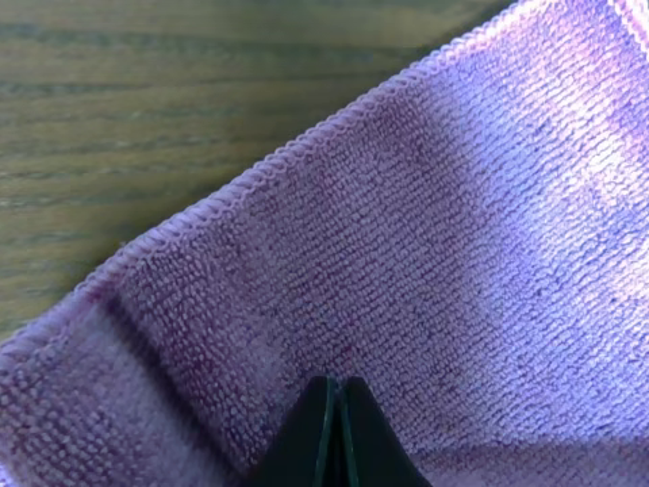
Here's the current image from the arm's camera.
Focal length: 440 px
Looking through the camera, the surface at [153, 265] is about 9.9 cm away.
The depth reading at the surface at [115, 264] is 9.6 cm.
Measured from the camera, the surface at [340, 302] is 10.5 cm away.
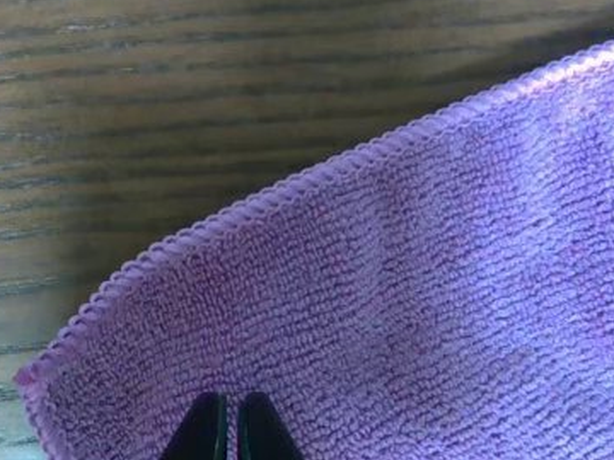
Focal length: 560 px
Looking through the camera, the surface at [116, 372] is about 10.3 cm away.
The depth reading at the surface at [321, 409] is 11.0 cm.
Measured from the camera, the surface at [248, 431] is 7.6 cm away.
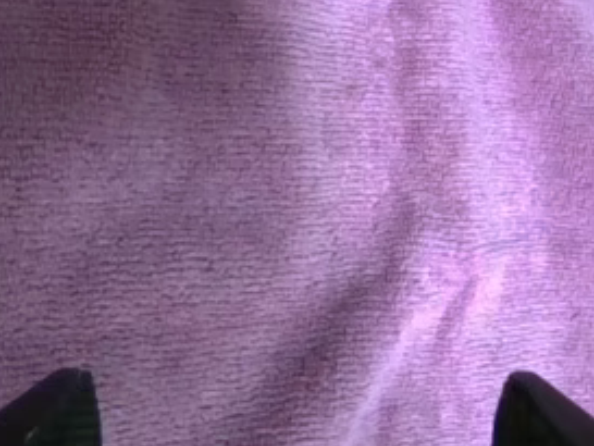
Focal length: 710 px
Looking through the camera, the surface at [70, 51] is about 15.5 cm away.
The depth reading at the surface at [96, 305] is 16.3 cm.
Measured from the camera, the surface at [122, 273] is 16.5 cm away.
